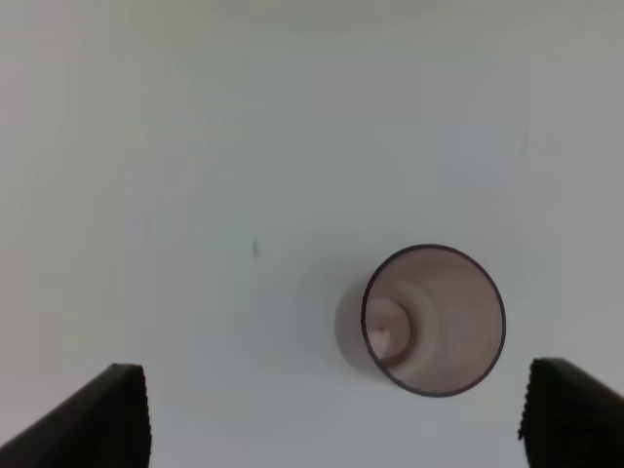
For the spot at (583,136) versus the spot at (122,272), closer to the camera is the spot at (122,272).
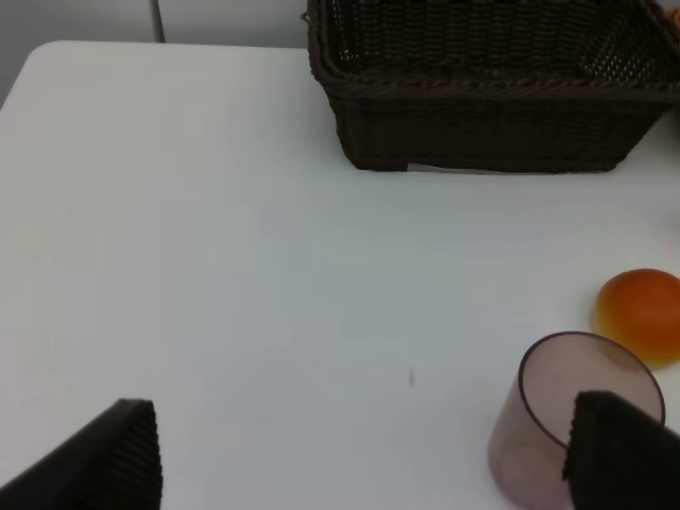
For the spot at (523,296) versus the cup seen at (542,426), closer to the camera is the cup seen at (542,426).
